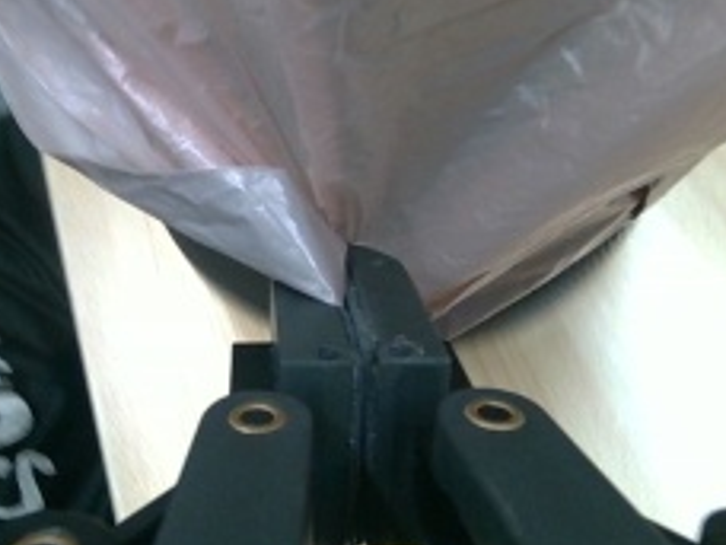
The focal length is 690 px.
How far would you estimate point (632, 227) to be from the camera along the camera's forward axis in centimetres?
25.8

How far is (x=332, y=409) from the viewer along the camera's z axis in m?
0.08

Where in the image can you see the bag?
[453,49]

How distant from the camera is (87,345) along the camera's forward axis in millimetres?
238

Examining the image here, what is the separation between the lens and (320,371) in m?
0.08

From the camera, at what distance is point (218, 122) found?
0.10 meters

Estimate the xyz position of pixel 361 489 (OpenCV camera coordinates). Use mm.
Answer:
(0, 27, 87)

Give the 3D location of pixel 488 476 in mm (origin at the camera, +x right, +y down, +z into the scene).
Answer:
(11, 19, 66)

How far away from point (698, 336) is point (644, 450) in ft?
0.14

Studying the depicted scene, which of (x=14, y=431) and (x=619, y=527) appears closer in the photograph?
(x=619, y=527)

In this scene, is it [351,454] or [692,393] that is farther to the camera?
[692,393]

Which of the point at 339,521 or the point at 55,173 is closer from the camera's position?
the point at 339,521

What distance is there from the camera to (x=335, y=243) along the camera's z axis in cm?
10.2

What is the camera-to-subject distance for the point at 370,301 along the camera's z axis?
0.308ft

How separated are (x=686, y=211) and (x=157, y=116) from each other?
0.21 metres

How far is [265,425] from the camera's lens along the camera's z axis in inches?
2.84

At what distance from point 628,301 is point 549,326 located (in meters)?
0.03

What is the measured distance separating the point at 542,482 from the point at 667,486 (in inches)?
6.82
